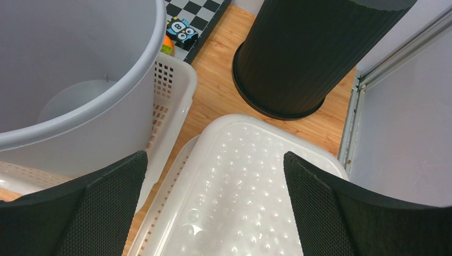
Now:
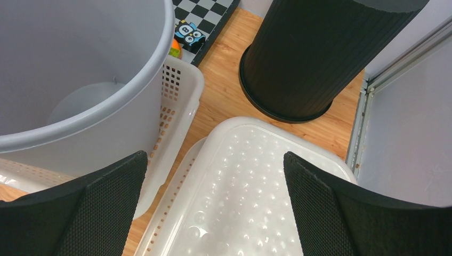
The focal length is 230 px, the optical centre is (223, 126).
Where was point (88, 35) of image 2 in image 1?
[78, 32]
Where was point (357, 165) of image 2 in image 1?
[349, 161]
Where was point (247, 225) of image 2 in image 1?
[241, 222]
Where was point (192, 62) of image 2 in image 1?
[185, 59]
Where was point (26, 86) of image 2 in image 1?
[13, 83]
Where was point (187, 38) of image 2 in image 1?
[179, 35]
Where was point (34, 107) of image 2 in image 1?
[23, 105]
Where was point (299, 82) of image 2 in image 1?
[292, 80]
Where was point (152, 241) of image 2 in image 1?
[146, 240]
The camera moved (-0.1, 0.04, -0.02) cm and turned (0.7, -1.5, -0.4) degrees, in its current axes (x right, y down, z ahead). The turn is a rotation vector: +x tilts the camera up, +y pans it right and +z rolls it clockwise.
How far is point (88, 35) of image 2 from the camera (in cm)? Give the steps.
Same point in image 1: (78, 32)
Lens distortion: small
With the camera's turn undone = (78, 32) rotated by (-0.7, 1.5, 0.4) degrees = (88, 36)
Shift in y = 36 - 35 = 1 px, too small to triangulate
Depth ≈ 34.7 cm
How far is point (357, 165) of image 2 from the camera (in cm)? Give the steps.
Same point in image 1: (349, 161)
Lens distortion: small
With the camera's turn undone = (349, 161) rotated by (-0.7, 1.5, 0.4) degrees = (357, 165)
Shift in x = 357 - 357 = 0 px, too small to triangulate
Depth ≈ 53.3 cm
